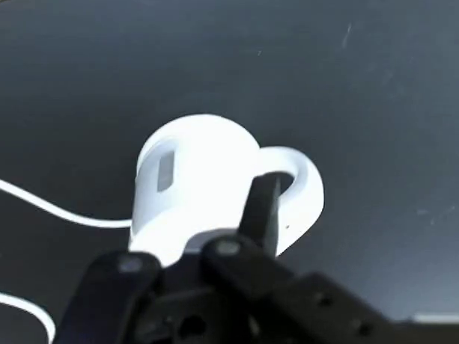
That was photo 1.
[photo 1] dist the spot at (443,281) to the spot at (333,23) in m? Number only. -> 0.404
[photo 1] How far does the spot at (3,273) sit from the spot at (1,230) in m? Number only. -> 0.060
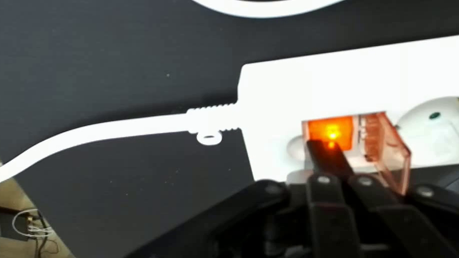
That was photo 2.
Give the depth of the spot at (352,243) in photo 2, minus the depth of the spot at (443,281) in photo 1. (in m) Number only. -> -0.654
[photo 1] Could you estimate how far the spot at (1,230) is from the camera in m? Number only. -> 0.653
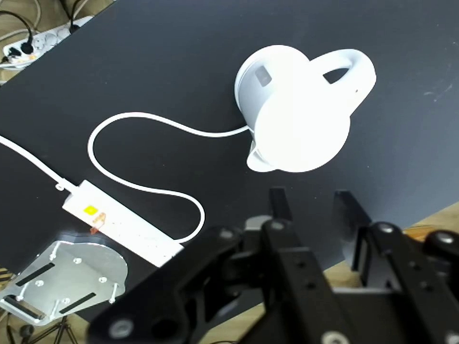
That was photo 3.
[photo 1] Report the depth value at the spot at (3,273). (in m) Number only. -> 0.681
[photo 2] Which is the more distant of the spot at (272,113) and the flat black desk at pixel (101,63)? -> flat black desk at pixel (101,63)
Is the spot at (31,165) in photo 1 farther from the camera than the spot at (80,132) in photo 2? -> yes
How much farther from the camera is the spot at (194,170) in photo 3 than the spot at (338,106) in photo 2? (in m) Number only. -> 0.498
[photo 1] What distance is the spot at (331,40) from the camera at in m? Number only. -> 0.571
